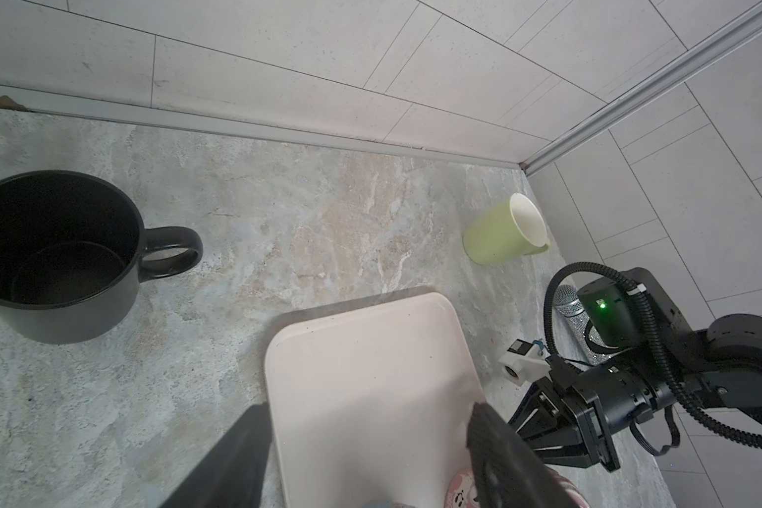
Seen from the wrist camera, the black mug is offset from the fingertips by 23.8 cm left.
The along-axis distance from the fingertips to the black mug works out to 15.3 cm.
